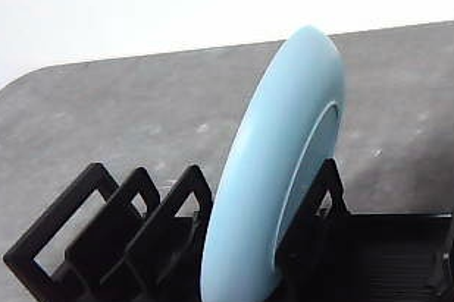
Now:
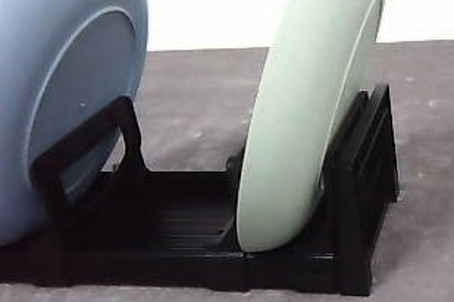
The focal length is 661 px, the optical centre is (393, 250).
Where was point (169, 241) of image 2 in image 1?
[380, 290]
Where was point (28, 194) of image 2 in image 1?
[274, 273]
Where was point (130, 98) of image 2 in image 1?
[332, 159]
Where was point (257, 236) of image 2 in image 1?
out of view
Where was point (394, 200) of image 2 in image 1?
out of view
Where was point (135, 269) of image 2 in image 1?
out of view
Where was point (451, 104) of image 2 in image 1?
out of view
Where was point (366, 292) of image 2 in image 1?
out of view
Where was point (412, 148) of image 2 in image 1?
out of view
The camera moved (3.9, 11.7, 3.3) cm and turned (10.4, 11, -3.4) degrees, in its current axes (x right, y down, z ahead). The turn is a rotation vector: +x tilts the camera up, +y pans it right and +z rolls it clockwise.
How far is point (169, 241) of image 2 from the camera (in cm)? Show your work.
Same point in image 1: (380, 290)
Lens distortion: small
Without the rotation = (380, 290) rotated by (-10.4, -11, 3.4) degrees = (242, 411)
Parallax in y = 411 − 241 = 170 px
Pixels from centre = 411 − 250 = 161 px
Depth = (focal length × move down − pixels from centre × move ahead) ÷ parallax = (661 × 11.7 − 161 × 3.3) ÷ 170 = (7733.7 − 531.3) ÷ 170 = 7202.4 ÷ 170 = 42.4 cm
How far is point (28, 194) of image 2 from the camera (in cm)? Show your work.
Same point in image 1: (274, 273)
Lens distortion: small
Without the rotation = (274, 273) rotated by (-10.4, -11, 3.4) degrees = (127, 389)
Parallax in y = 389 − 194 = 195 px
Pixels from centre = 389 − 250 = 139 px
Depth = (focal length × move down − pixels from centre × move ahead) ÷ parallax = (661 × 11.7 − 139 × 3.3) ÷ 195 = (7733.7 − 458.7) ÷ 195 = 7275 ÷ 195 = 37.3 cm
